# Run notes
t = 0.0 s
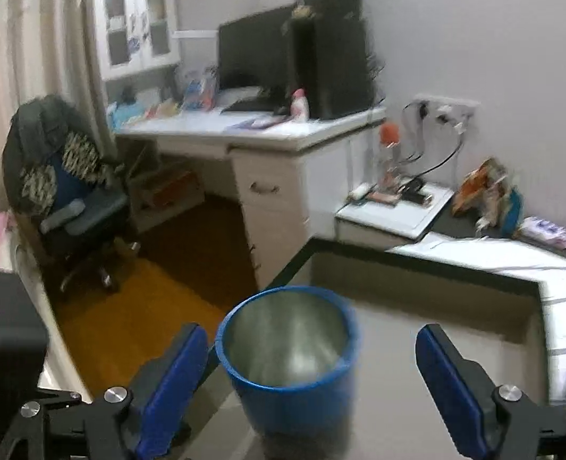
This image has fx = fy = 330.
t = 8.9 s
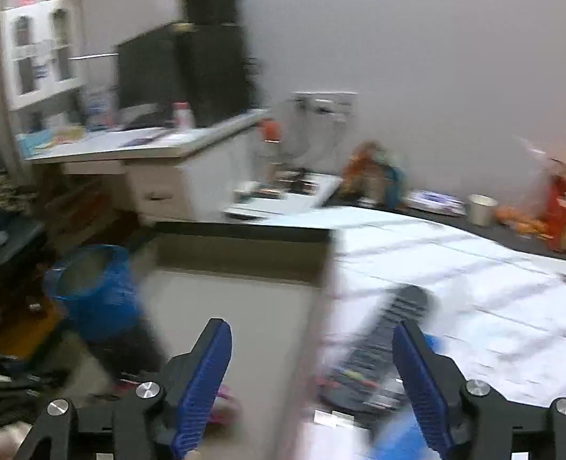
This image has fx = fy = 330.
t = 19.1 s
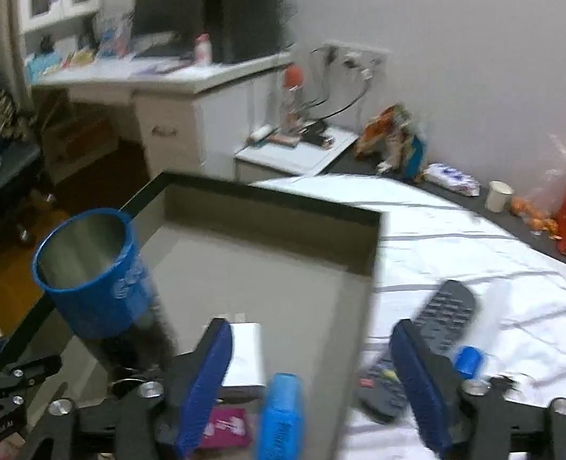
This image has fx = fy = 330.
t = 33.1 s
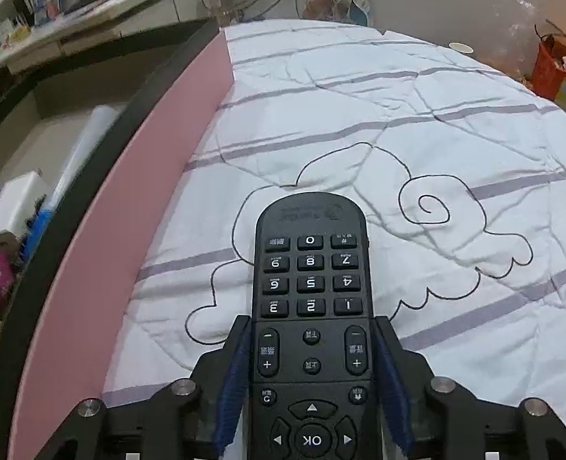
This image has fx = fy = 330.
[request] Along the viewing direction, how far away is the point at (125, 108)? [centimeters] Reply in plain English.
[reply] Measured from the camera, the point at (125, 108) is 13.4 centimetres away.
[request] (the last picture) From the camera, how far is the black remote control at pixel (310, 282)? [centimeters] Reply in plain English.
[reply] From the lens, the black remote control at pixel (310, 282) is about 11.7 centimetres away.
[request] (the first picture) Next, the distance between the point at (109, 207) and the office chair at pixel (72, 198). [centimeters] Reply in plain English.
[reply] The office chair at pixel (72, 198) lies at a distance from the point at (109, 207) of about 31.3 centimetres.
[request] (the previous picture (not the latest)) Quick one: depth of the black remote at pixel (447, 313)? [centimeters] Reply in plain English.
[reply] The estimated depth of the black remote at pixel (447, 313) from the camera is 24.3 centimetres.
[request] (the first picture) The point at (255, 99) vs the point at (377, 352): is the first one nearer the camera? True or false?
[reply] false
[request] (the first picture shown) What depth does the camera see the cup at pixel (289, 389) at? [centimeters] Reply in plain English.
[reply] The camera sees the cup at pixel (289, 389) at a depth of 11.9 centimetres.
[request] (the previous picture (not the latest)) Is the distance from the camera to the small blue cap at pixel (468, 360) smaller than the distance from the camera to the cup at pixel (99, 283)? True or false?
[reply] false
